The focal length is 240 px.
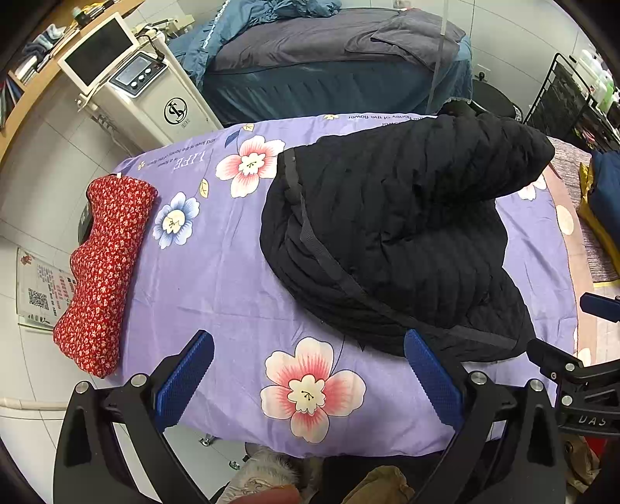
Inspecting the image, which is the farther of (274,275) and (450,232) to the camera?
(274,275)

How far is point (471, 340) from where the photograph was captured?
0.269 m

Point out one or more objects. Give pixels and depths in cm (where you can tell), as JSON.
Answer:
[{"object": "white machine", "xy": [155, 101]}, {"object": "purple floral bedsheet", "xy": [217, 279], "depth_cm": 41.5}, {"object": "red floral pillow", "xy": [103, 268]}]

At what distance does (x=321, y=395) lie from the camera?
12.64 inches

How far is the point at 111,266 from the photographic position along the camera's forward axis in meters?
0.386

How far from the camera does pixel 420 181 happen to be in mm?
162

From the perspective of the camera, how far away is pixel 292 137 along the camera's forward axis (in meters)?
0.488

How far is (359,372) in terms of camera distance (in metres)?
0.323

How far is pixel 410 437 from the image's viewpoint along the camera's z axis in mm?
269

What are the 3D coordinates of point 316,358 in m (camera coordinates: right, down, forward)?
(0.011, 0.152, 0.342)

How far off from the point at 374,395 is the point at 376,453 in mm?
109

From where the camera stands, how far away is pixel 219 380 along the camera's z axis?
35.3 cm

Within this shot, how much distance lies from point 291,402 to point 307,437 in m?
0.069

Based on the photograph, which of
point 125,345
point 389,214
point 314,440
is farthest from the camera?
point 125,345

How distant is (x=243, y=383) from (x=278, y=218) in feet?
0.889

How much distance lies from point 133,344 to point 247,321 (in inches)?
12.21

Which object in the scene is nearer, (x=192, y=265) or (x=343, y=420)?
(x=343, y=420)

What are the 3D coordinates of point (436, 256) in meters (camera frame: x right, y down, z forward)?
(0.113, -0.002, 0.190)
